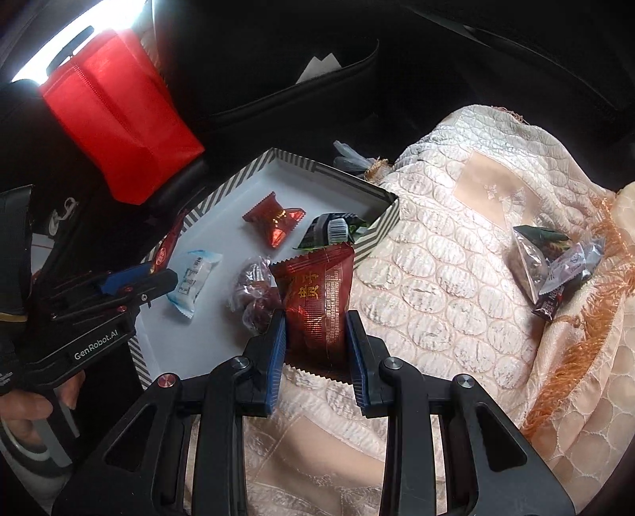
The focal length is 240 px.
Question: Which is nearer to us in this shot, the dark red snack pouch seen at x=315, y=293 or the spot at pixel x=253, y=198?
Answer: The dark red snack pouch seen at x=315, y=293.

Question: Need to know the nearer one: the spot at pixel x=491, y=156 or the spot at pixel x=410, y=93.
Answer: The spot at pixel x=491, y=156.

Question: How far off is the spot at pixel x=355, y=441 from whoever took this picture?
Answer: Approximately 147 millimetres.

